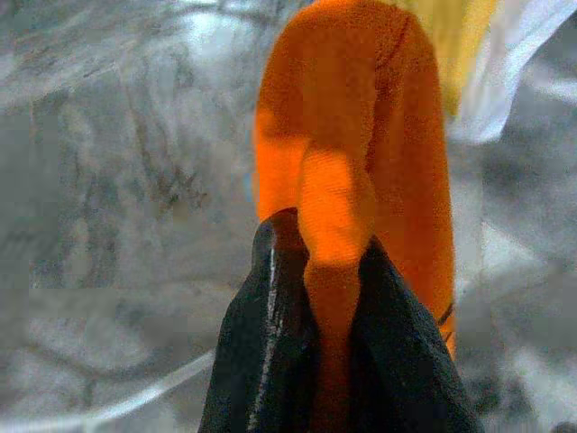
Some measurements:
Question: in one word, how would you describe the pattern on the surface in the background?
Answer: blotchy

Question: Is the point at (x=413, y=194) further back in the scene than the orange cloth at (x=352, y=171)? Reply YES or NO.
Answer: YES

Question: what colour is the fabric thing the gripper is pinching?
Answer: it's bright orange.

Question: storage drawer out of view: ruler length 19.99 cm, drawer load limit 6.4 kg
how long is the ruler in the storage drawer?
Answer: 19.99 cm

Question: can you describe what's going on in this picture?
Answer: a dark two-fingered gripper is pinching a soft orange piece of fabric over a grey, blotchy surface. there's something yellow and something white at the top right, and a pale curved line runs across the bottom left.

